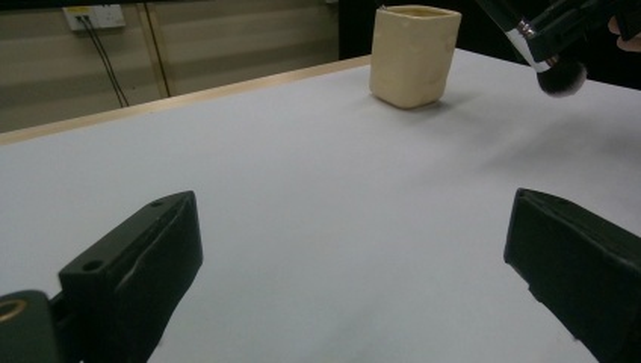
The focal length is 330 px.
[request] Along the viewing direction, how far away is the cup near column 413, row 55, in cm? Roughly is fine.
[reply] 38 centimetres.
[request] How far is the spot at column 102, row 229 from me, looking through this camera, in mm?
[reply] 239 millimetres.
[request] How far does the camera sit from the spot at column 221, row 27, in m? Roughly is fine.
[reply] 1.46 metres.
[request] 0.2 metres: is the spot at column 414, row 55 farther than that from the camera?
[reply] Yes.
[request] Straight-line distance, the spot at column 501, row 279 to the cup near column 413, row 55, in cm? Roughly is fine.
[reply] 27 centimetres.
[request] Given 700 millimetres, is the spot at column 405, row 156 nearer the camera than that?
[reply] Yes.
